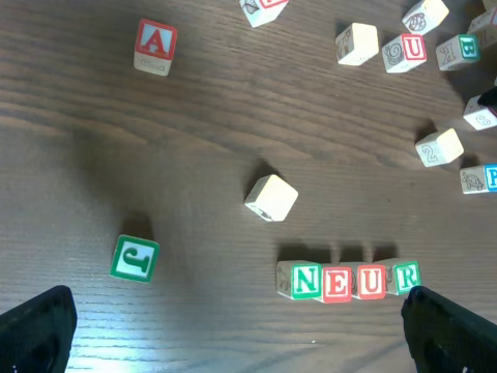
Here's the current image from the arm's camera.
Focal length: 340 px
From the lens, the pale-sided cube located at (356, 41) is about 33 cm away.
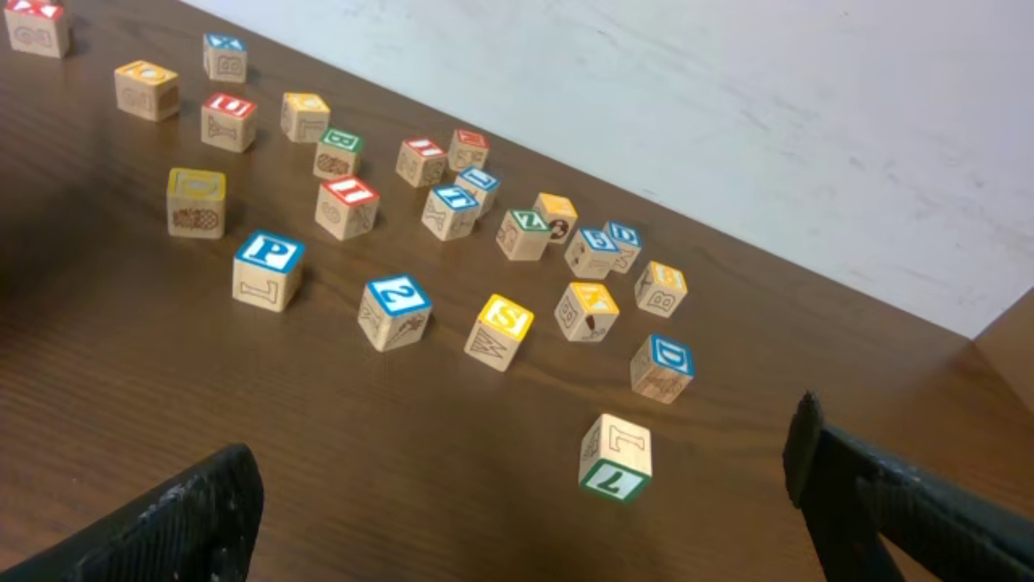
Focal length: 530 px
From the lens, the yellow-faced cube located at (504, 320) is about 32 cm away.
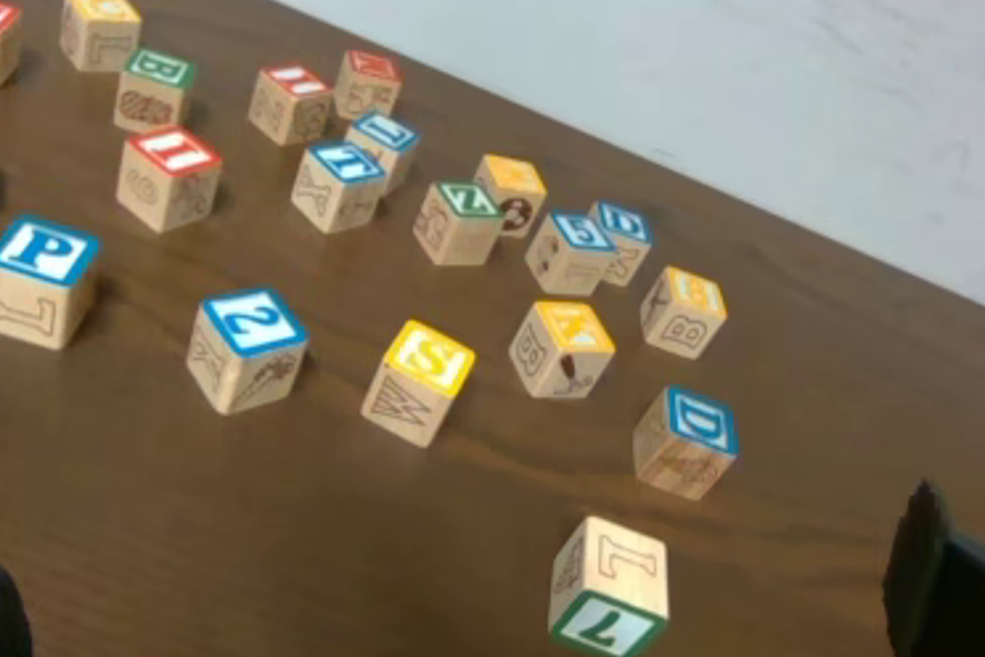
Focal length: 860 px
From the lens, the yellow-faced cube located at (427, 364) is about 32 cm away.
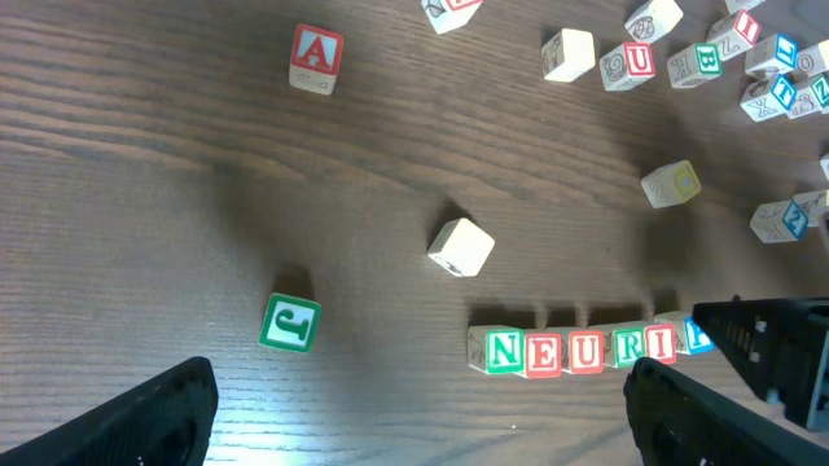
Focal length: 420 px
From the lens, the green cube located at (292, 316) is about 25 cm away.
